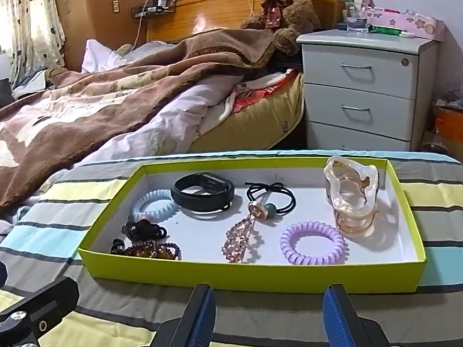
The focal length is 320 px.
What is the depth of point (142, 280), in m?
0.245
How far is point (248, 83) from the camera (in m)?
1.016
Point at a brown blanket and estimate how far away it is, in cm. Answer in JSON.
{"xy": [47, 131], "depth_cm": 72.2}
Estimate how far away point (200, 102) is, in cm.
81.4
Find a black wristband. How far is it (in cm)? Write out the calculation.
Position in the image: (218, 191)
Edge pixels: (171, 192), (233, 192)
Size in the image = 233 - 171 = 62 px
Real size ~ 6.3 cm
Depth = focal length * real size / size in the image = 320 * 6.3 / 62 = 32.5 cm
